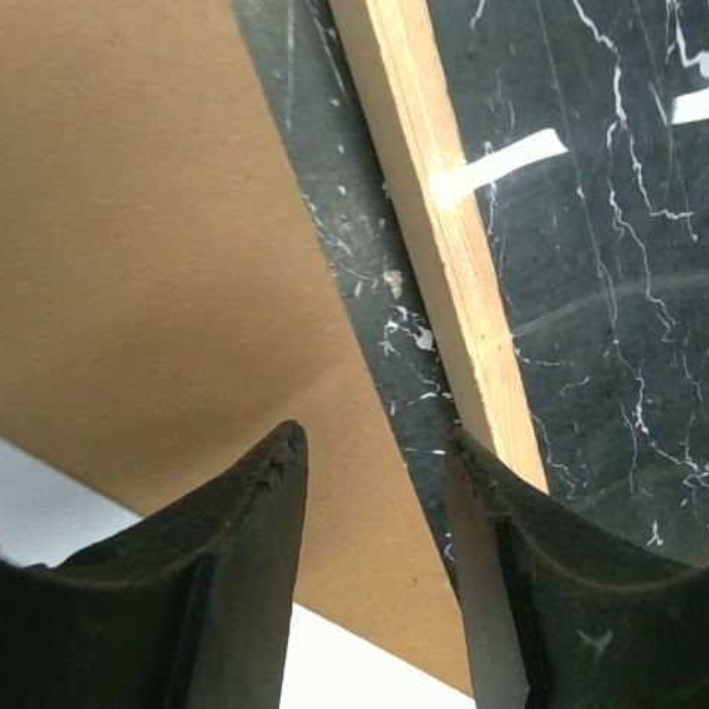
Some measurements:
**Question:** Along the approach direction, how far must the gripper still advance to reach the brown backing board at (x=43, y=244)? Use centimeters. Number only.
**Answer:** 2.8

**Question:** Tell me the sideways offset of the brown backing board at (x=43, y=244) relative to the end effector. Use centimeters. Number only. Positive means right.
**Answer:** -7.3

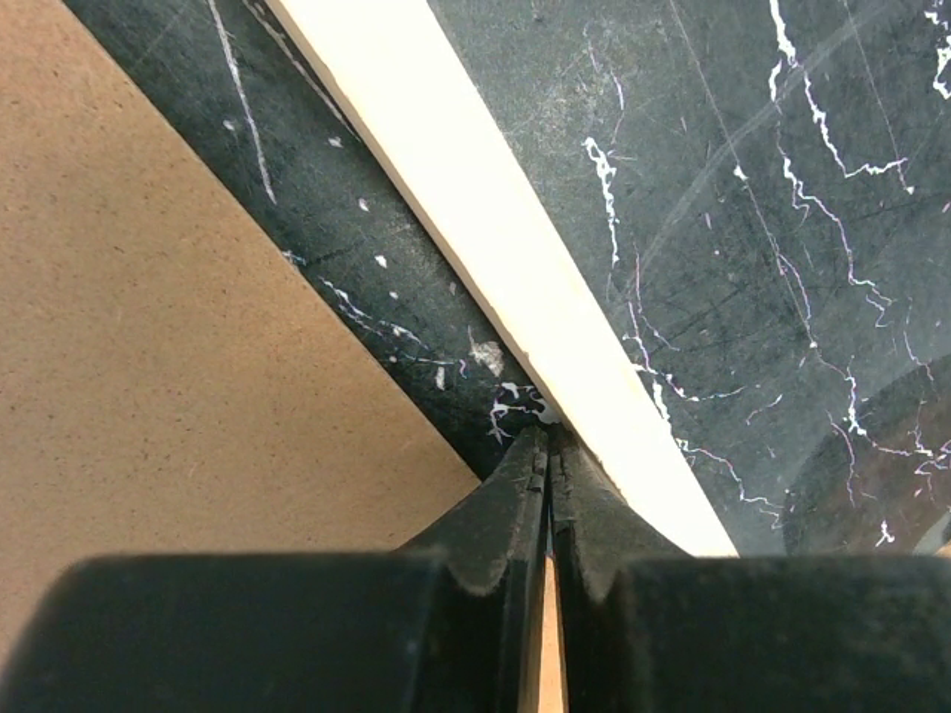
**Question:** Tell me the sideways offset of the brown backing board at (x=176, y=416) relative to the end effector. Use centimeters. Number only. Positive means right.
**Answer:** -6.2

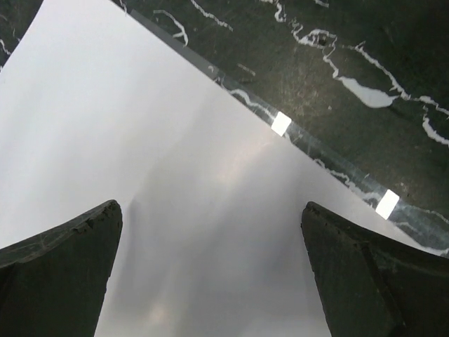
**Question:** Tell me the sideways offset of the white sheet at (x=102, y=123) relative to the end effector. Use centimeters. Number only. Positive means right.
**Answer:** -6.3

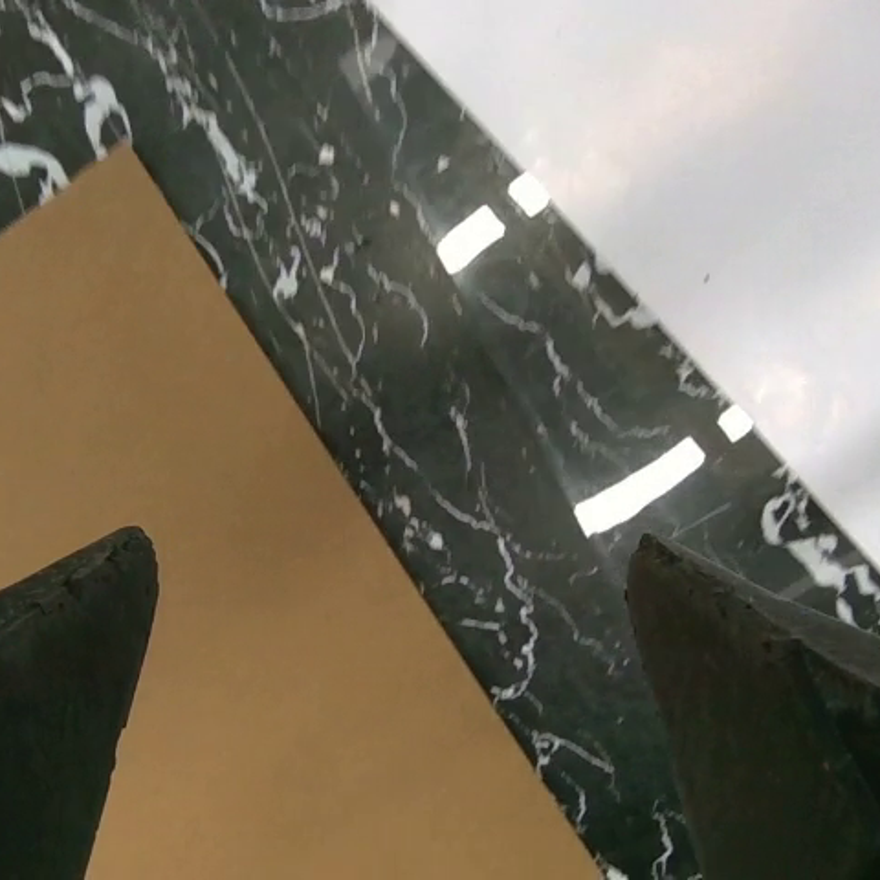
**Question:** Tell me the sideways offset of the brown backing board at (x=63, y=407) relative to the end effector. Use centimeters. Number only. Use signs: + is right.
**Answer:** -15.4

